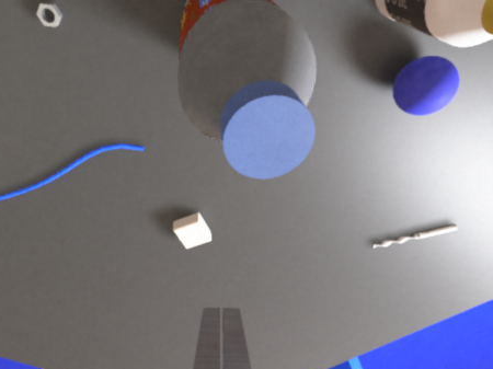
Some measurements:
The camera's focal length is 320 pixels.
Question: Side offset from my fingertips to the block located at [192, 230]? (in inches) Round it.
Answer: 1in left.

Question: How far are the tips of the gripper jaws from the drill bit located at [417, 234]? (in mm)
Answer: 343mm.

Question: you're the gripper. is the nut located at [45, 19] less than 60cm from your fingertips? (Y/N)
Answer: Y.

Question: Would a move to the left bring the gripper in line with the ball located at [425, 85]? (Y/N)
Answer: N.

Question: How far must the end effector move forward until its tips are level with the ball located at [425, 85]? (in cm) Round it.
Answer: 15cm.

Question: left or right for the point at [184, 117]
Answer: Left.

